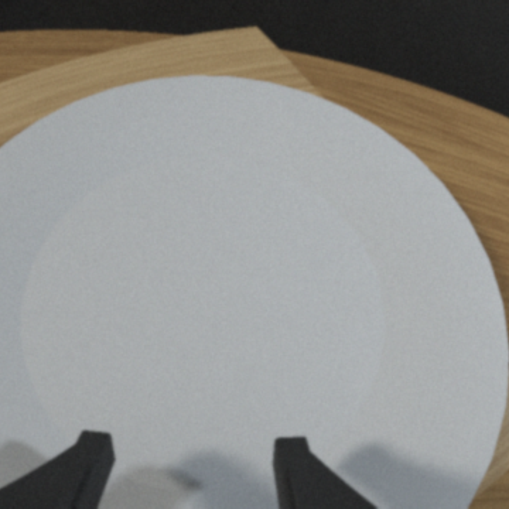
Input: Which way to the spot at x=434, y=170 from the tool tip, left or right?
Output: Right
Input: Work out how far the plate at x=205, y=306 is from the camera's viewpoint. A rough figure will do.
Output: 15 cm
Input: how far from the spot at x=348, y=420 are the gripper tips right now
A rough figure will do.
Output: 6 cm
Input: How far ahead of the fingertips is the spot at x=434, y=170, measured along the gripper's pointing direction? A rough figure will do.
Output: 12 cm
